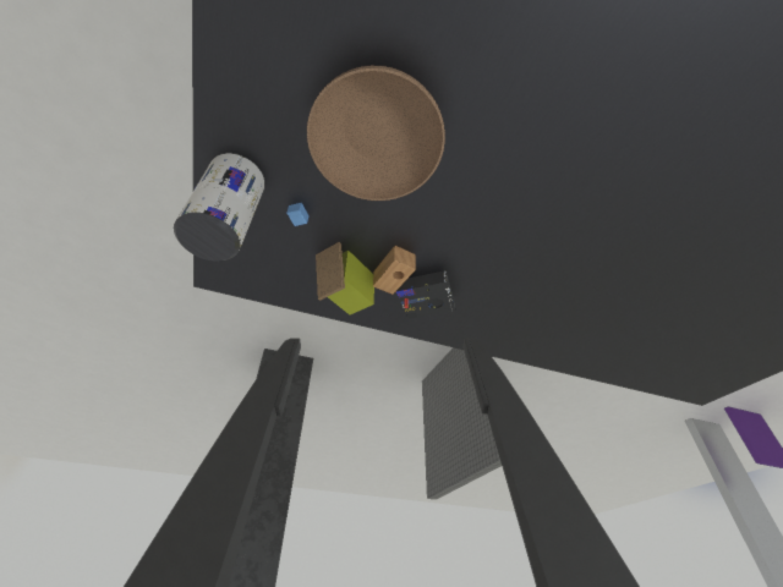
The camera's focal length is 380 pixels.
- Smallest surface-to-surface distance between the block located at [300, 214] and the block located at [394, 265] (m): 0.128
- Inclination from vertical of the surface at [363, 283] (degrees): 0
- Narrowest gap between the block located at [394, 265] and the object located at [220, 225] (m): 0.194
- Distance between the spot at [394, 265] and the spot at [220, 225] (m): 0.243
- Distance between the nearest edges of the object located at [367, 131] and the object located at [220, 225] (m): 0.081
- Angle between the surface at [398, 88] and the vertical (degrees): 62
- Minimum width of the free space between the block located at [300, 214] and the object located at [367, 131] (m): 0.074
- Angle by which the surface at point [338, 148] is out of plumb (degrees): 62
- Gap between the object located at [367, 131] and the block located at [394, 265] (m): 0.105
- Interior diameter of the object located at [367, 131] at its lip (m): 0.140
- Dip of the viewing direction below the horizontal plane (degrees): 41
